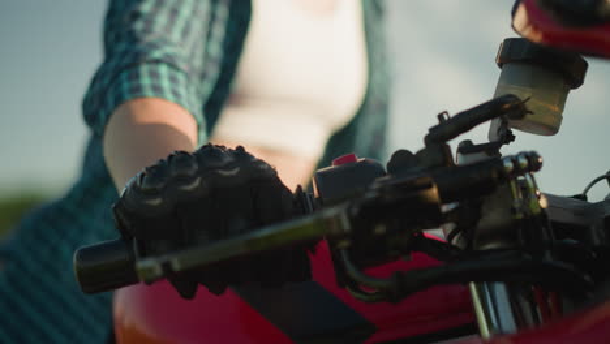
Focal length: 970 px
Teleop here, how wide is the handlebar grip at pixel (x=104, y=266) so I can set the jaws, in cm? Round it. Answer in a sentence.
That'd be about 3 centimeters.
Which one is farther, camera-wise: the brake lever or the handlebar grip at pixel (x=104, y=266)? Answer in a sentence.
The handlebar grip lies farther out.
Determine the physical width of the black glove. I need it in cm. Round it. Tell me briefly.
11 centimeters, roughly.
